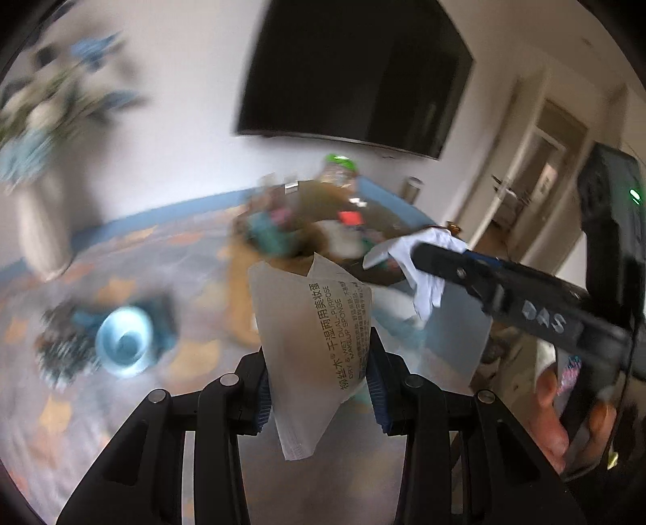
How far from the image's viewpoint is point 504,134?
4.911 ft

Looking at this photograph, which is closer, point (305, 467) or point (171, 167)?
point (305, 467)

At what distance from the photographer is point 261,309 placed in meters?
0.10

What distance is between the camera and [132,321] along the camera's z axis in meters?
0.19

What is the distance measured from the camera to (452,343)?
1.115 ft

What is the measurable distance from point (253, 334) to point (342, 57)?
0.48m

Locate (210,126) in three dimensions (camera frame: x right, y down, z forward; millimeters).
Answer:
(-203, -265, 369)

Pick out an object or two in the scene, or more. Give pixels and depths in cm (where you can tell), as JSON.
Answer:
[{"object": "light blue bowl", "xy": [125, 339], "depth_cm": 18.0}, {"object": "cloth", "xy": [426, 288]}, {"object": "frosted makeup sponge bag", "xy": [315, 323], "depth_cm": 10.1}]

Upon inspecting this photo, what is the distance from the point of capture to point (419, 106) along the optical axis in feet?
1.97

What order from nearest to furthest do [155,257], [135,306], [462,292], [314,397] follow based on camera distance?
[314,397] < [135,306] < [155,257] < [462,292]

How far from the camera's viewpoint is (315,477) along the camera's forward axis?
0.16 meters

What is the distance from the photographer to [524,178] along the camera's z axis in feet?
9.94

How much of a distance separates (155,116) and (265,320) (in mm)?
409

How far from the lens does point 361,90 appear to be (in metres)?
0.43

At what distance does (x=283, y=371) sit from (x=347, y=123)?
531 mm

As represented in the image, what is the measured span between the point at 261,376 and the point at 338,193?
447 millimetres

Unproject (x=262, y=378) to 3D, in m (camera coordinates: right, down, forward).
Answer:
(-0.022, 0.040, 0.085)

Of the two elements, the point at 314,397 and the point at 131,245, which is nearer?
the point at 314,397
